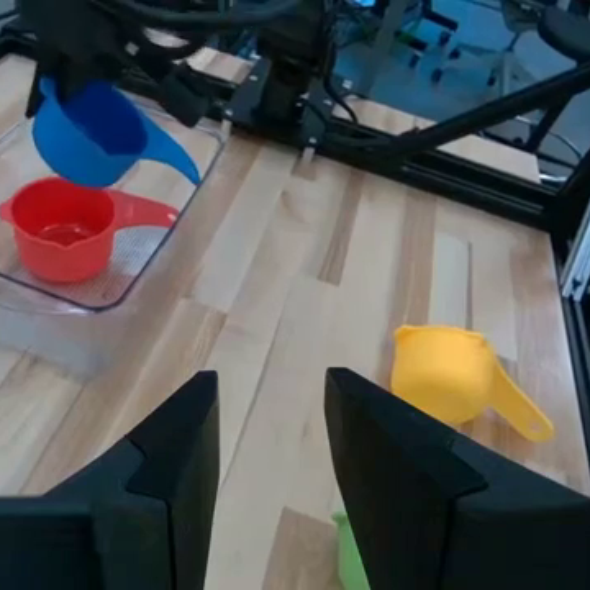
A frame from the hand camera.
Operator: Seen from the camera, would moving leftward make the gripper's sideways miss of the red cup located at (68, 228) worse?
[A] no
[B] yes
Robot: [A]
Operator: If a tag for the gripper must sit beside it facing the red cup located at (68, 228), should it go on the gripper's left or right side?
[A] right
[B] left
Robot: [B]
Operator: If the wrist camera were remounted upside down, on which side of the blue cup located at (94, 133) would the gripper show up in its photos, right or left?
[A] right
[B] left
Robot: [B]
